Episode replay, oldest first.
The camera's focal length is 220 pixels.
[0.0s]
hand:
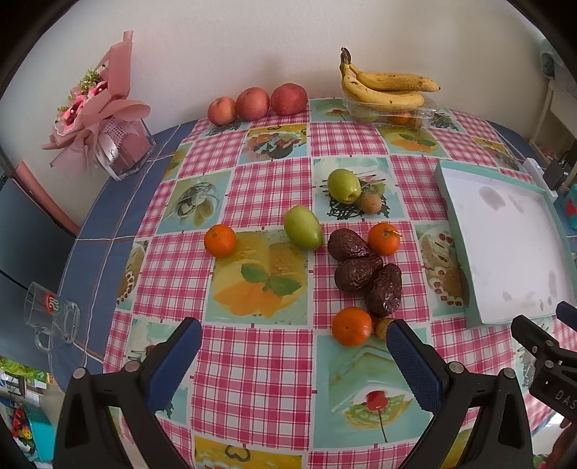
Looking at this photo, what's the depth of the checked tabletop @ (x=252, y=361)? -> about 0.199 m
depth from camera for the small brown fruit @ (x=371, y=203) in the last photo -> about 0.242 m
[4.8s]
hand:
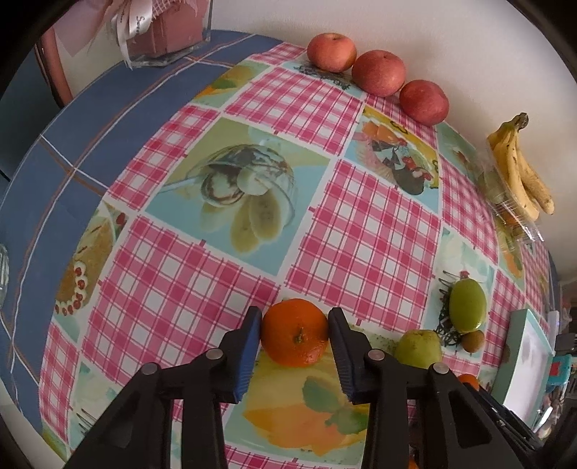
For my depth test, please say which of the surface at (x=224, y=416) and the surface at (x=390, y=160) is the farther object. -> the surface at (x=390, y=160)
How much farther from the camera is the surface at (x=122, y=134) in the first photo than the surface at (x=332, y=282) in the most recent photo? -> 0.152 m
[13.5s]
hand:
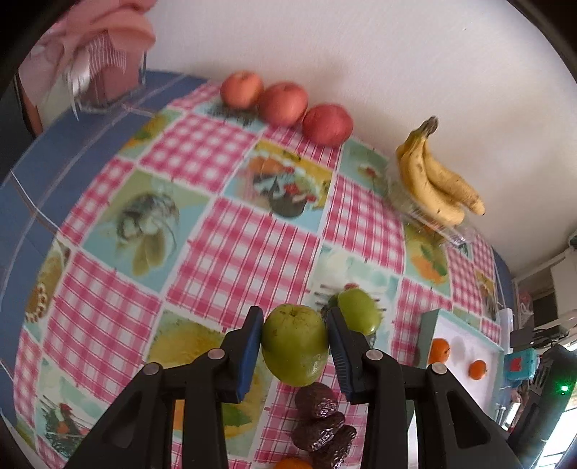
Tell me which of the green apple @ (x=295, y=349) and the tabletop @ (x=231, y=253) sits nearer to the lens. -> the green apple
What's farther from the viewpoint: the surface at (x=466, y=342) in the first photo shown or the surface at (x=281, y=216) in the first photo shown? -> the surface at (x=281, y=216) in the first photo shown
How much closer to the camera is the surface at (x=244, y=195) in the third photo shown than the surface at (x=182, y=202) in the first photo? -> 0.086 m
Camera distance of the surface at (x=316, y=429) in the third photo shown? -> about 0.144 m
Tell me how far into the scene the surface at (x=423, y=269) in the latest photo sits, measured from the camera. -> about 0.286 m
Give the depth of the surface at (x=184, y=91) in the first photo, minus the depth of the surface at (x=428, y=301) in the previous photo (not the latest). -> 0.243 m
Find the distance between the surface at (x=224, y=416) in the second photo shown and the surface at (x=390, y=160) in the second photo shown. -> about 0.265 m
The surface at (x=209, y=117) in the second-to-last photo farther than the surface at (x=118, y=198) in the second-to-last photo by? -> about 0.037 m
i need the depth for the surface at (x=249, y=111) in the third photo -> about 0.309 m
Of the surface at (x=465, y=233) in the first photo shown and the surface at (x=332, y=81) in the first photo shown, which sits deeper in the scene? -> the surface at (x=332, y=81) in the first photo shown
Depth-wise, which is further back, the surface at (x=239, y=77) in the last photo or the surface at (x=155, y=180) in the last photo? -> the surface at (x=239, y=77) in the last photo
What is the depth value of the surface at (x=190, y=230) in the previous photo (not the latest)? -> about 0.145 m
